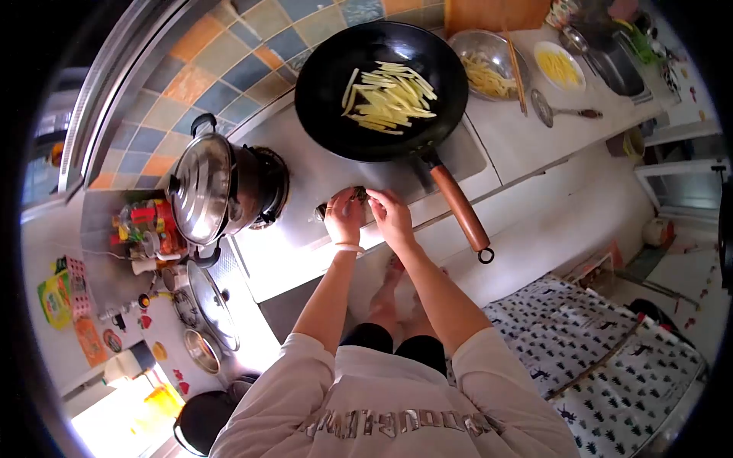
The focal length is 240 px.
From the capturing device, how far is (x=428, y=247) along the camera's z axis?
3.722 ft

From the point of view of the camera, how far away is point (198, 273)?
0.62 m

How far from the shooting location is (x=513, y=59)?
1.229 ft

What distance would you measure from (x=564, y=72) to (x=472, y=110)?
38.7 cm

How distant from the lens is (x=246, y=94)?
0.44 meters

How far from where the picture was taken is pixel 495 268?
1.23 m

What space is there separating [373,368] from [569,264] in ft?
4.88

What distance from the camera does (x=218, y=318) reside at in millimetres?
641

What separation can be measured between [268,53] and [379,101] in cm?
28.3

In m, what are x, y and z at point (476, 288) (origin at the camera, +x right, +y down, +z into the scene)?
(0.587, 0.315, 1.294)

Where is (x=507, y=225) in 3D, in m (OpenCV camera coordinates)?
(0.710, -0.056, 1.153)

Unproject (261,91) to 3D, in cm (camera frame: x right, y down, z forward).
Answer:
(-31.5, -38.7, 48.7)

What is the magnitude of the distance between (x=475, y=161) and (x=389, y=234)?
0.928ft

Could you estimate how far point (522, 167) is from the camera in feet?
1.60

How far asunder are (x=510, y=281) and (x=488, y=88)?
1.15 meters

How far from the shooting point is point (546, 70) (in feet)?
1.35

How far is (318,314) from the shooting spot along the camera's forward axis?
37.5 centimetres
